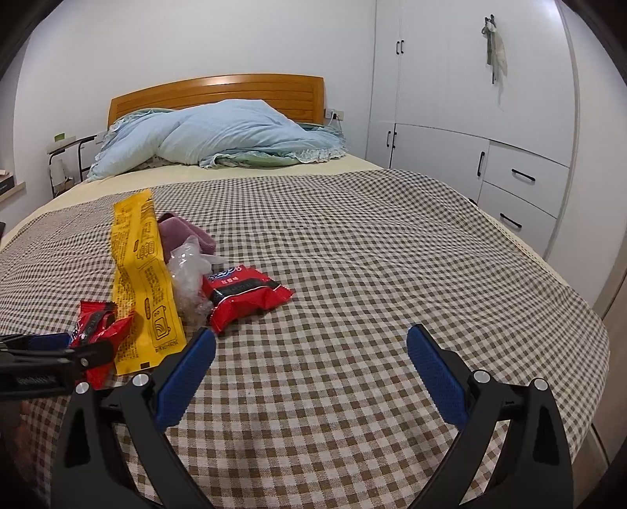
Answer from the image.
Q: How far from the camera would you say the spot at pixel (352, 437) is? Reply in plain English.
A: That's 125 mm.
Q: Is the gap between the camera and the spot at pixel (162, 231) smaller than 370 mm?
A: yes
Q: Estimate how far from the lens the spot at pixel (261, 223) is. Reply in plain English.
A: Somewhere near 393 mm.
